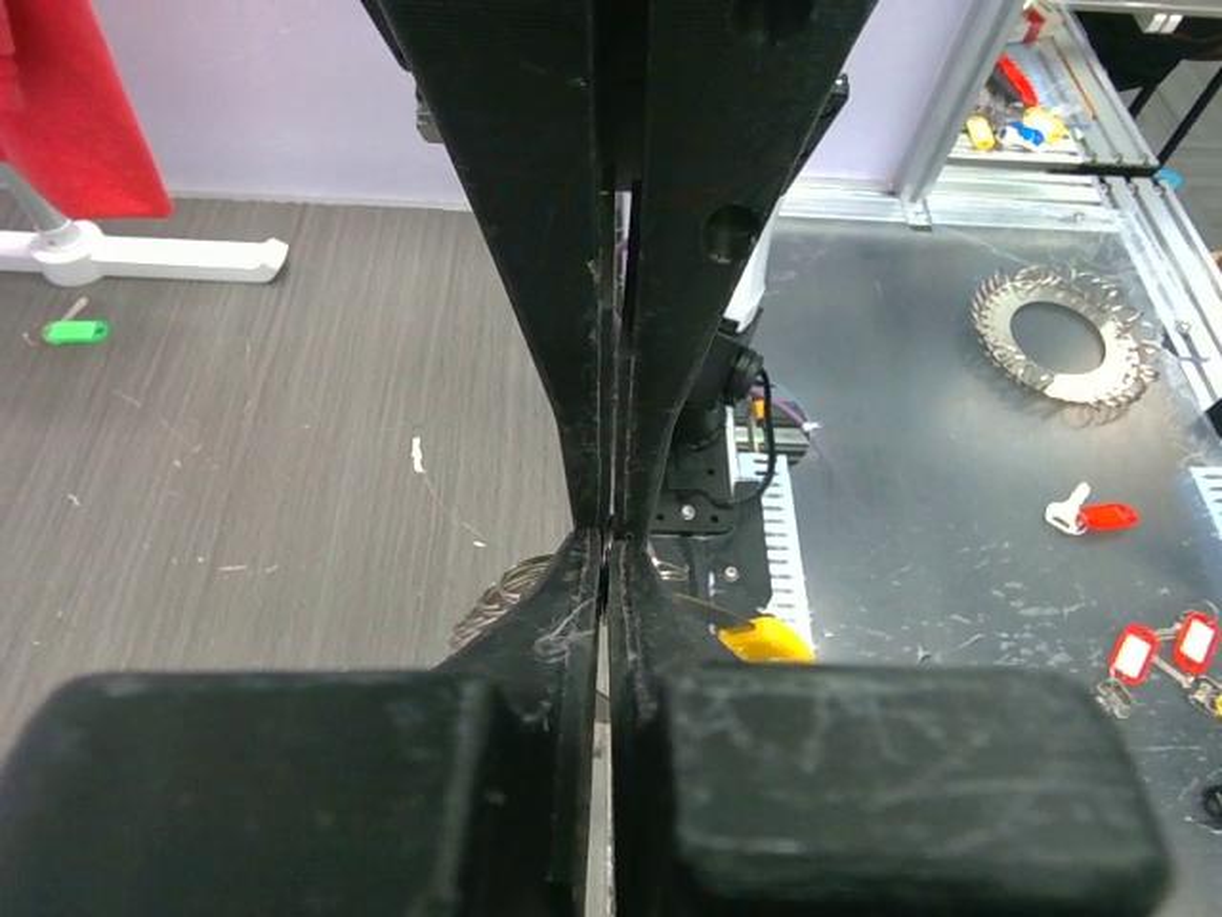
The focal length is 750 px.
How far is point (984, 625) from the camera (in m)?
0.525
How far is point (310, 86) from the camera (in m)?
0.664
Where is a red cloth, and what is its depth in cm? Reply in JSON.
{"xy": [69, 132], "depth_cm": 46.9}
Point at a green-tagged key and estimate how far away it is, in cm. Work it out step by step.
Pixel: (86, 329)
Endpoints: (42, 334), (107, 330)
Size in the image = √((107 - 42)² + (334 - 330)²) = 65 px
Physical size ≈ 5.0 cm
Depth = focal length · physical size / size in the image = 750 · 5.0 / 65 = 57.7 cm
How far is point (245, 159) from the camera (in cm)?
72.0
